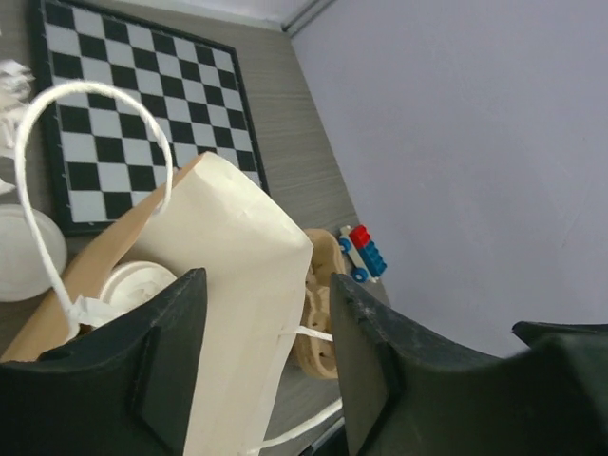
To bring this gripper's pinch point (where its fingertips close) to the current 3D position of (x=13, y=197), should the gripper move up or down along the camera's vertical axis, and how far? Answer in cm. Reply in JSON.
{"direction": "up", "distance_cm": 5.2}

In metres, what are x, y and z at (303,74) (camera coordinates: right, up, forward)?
(-0.002, 0.323, 0.868)

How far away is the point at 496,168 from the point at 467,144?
6.2 cm

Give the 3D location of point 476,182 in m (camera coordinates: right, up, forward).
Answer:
(0.295, 0.078, 0.729)

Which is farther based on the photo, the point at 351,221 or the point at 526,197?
the point at 351,221

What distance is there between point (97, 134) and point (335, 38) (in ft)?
1.800

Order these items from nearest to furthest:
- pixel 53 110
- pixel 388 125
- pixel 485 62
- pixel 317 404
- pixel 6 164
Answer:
1. pixel 6 164
2. pixel 53 110
3. pixel 317 404
4. pixel 485 62
5. pixel 388 125

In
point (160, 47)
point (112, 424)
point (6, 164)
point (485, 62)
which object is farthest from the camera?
point (485, 62)

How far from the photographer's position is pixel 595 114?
2.020 feet

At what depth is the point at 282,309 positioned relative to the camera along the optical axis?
0.977ft

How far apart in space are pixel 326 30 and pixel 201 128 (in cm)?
41.1

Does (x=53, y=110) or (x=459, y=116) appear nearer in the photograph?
(x=53, y=110)

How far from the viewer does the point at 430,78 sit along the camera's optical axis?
74.3 cm

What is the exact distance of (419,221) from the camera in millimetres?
804

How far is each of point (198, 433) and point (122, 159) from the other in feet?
1.145

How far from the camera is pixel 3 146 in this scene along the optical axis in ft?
0.734

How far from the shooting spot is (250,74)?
29.11 inches

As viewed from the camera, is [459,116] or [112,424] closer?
[112,424]

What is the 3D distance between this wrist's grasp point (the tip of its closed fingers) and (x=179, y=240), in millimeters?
215

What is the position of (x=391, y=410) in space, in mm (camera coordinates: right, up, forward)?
(16, -34, 77)

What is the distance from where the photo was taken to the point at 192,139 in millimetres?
576

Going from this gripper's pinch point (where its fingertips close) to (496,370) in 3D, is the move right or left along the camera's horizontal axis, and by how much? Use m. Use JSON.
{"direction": "right", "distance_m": 0.034}

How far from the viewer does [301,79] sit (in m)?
0.852

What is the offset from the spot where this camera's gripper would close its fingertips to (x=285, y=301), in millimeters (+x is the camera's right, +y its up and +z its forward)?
(0, -35, 152)

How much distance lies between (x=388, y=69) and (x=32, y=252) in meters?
0.665

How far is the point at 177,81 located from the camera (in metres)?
0.587

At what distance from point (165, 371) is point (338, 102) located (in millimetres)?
828
